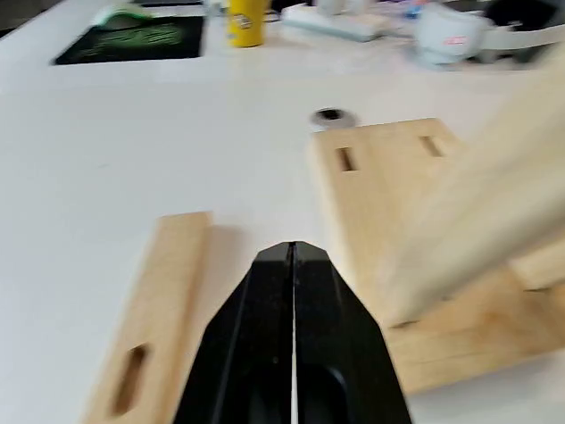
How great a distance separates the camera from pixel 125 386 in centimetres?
12.9

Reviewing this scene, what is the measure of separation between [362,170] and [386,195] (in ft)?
0.115

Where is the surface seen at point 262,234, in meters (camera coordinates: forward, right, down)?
(0.221, -0.016, 0.019)

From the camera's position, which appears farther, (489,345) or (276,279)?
(489,345)

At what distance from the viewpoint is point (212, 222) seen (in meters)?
0.229

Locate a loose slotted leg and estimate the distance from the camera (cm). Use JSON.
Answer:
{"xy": [151, 356], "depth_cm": 13.8}

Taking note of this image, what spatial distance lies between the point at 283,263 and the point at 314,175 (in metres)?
0.213

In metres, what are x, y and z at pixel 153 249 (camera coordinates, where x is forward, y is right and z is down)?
(0.185, -0.088, 0.026)

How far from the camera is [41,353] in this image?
0.511ft

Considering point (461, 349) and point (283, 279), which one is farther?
point (461, 349)

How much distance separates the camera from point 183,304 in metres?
0.161

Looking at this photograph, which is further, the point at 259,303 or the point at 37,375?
the point at 37,375

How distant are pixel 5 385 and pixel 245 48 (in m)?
0.604

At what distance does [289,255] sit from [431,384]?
0.362ft

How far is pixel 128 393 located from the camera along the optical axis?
127 mm

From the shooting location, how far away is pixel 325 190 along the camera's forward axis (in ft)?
0.759

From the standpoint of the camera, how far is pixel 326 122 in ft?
1.191

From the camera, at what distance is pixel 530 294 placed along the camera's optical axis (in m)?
0.158
